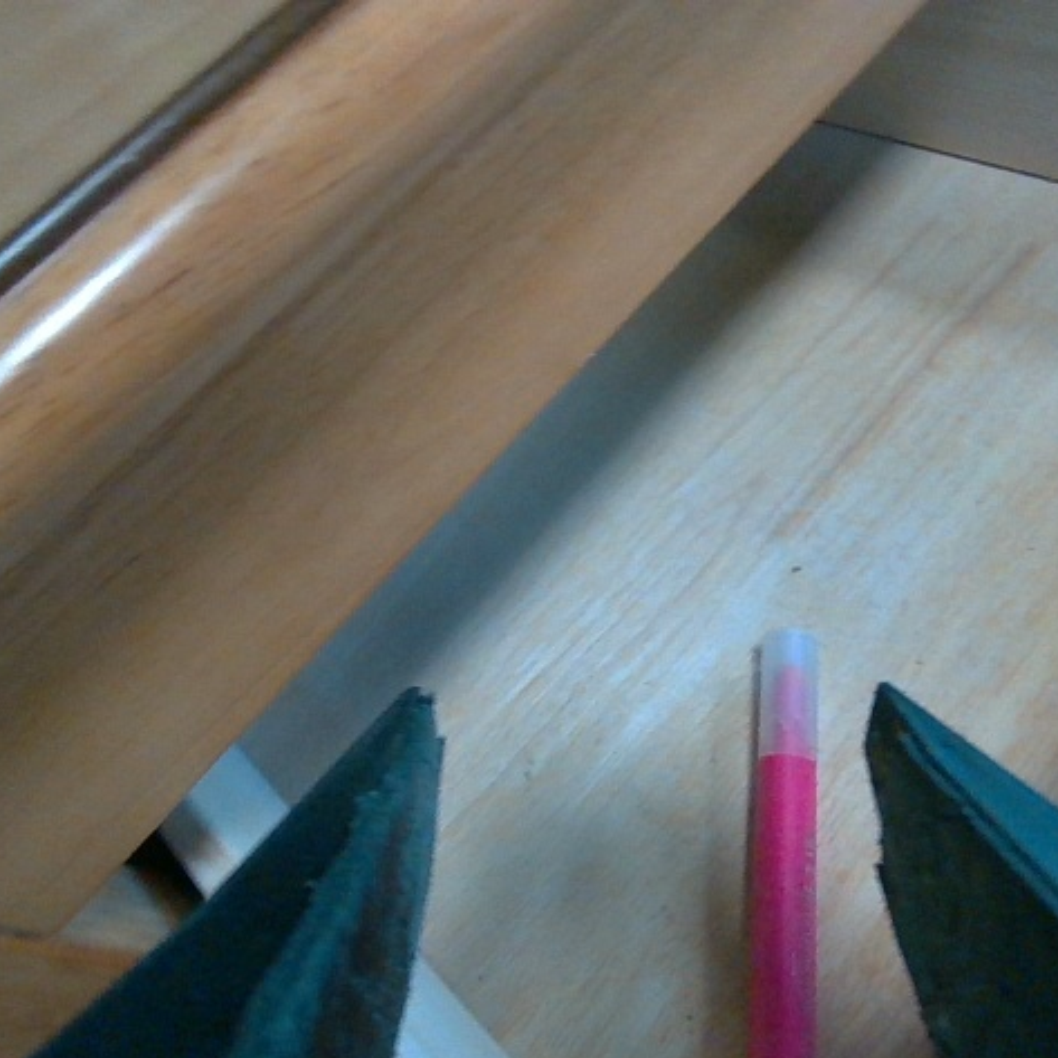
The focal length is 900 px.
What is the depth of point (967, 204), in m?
0.33
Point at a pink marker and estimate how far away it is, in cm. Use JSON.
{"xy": [786, 898], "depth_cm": 22.7}
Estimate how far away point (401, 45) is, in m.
0.10
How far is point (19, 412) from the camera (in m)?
0.10
